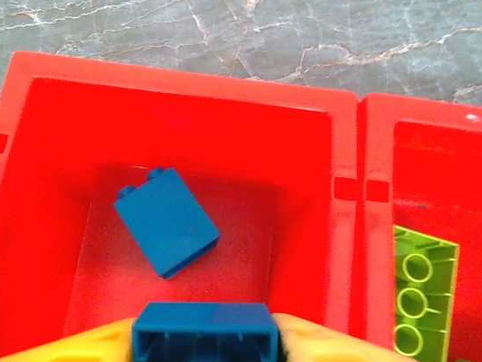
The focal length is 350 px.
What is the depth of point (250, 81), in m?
0.117
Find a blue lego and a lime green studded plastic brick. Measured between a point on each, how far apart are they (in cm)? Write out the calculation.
Blue lego: at (206, 356), depth ≈ 7.5 cm
Lime green studded plastic brick: at (425, 258), depth ≈ 15.6 cm
Gap in the image plane ≈ 10.2 cm
Depth gap = 15.6 − 7.5 = 8.1 cm
Straight-line distance = √(gap in the image plane² + depth gap²) = √(10.2² + 8.1²) = 13.0 cm
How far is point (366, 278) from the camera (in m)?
0.099
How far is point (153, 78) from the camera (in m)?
0.118
